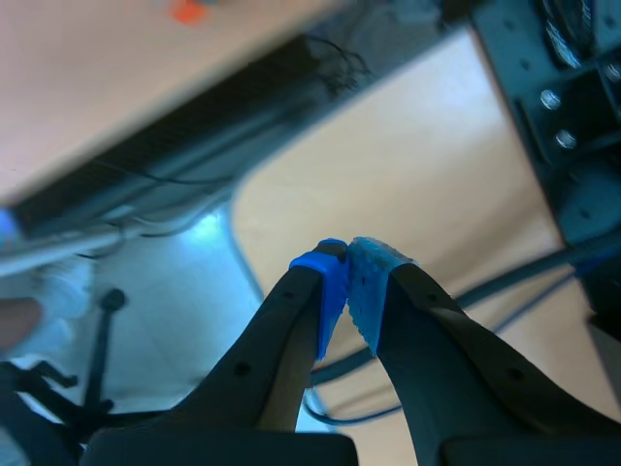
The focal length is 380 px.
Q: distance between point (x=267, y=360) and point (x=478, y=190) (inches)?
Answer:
10.6 inches
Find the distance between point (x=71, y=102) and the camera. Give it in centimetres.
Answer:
32.6 centimetres
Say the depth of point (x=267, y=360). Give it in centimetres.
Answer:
7.0 centimetres
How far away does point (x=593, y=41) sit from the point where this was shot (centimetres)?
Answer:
25.5 centimetres
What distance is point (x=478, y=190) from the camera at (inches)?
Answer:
11.6 inches
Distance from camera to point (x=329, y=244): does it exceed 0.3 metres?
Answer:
no
